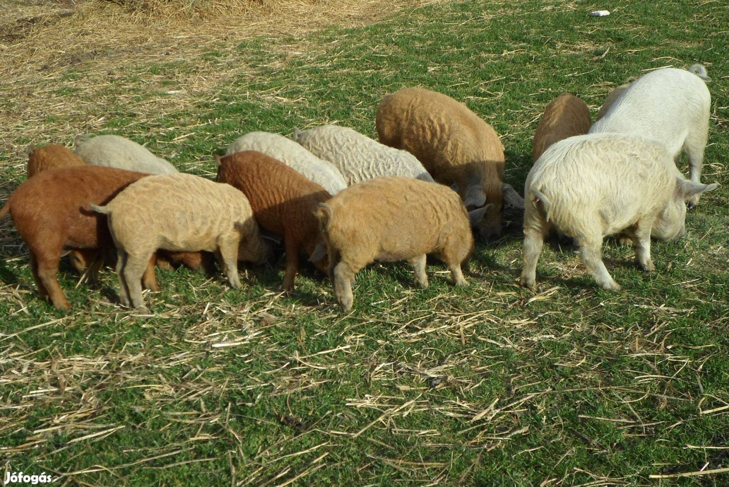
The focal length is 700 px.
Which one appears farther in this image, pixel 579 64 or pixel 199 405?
pixel 579 64

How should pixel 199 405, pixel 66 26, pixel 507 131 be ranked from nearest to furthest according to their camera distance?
pixel 199 405 → pixel 507 131 → pixel 66 26

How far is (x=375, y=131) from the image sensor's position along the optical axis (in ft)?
30.1

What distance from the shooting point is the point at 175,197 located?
550cm

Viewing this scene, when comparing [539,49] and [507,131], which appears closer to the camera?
[507,131]

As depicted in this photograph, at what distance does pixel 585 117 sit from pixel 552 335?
354cm

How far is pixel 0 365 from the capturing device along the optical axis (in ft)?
16.2

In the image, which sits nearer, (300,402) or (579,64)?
(300,402)

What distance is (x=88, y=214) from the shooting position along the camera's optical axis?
5.41 m

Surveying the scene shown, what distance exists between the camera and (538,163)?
575cm

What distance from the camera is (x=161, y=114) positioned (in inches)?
384

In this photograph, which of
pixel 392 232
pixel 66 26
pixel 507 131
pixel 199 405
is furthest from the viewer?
pixel 66 26

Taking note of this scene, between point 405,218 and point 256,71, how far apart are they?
6.64m

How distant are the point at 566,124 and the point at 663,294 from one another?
8.14 feet

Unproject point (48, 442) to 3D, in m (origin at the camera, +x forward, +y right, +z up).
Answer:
(4.23, -1.91, -1.20)

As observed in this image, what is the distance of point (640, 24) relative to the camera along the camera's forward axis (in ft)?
41.2

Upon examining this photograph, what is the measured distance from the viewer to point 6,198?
7.50 meters

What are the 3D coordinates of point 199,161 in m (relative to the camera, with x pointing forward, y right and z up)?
(8.35, -1.97, 0.98)

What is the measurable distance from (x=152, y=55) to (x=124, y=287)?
7.75m

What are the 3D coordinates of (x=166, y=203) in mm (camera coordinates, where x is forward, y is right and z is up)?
(5418, -1530, 308)

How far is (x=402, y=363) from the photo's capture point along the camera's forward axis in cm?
495

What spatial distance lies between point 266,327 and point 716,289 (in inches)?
145

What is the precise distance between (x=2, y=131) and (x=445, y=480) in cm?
796
